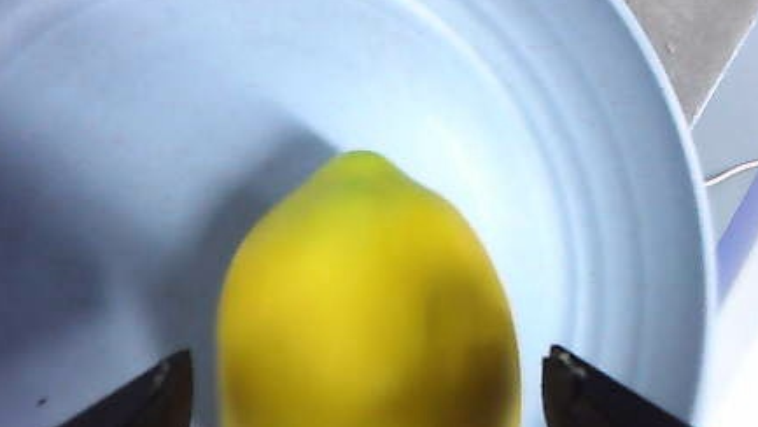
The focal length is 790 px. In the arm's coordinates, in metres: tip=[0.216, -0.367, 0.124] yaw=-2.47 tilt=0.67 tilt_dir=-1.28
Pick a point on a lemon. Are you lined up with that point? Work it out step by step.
Lemon: at (366, 361)
Going straight down, the gripper lands at: (369, 375)
Gap right in the image ≈ 0.000 m
Gap up in the image ≈ 0.003 m
Image right, in the arm's axes = (cos(yaw), sin(yaw)) = (cos(-2.47), sin(-2.47)) = (-0.783, -0.622)
Image up, in the arm's axes = (-sin(yaw), cos(yaw)) = (0.622, -0.783)
Move = gap right * image right + gap up * image up = 0.000 * (-0.783, -0.622) + 0.003 * (0.622, -0.783) = (0.002, -0.002) m
Target = tip + move = (0.216, -0.367) + (0.002, -0.002) = (0.218, -0.369) m
Distance to move = sqrt(0.002^2 + (-0.002)^2) = 0.003 m
Lined up (within 0.02 m)? 0.003 < 0.02, so yes
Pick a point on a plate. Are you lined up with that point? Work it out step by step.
Plate: at (9, 144)
Going straight down, the gripper lands at: (369, 375)
Gap right in the image ≈ -0.069 m
Gap up in the image ≈ 0.058 m
Image right, in the arm's axes = (cos(yaw), sin(yaw)) = (cos(-2.47), sin(-2.47)) = (-0.783, -0.622)
Image up, in the arm's axes = (-sin(yaw), cos(yaw)) = (0.622, -0.783)
Move = gap right * image right + gap up * image up = -0.069 * (-0.783, -0.622) + 0.058 * (0.622, -0.783) = (0.090, -0.002) m
Target = tip + move = (0.216, -0.367) + (0.090, -0.002) = (0.306, -0.369) m
Distance to move = sqrt(0.090^2 + (-0.002)^2) = 0.090 m
Lined up (within 0.02 m)? 0.090 >= 0.02, so no
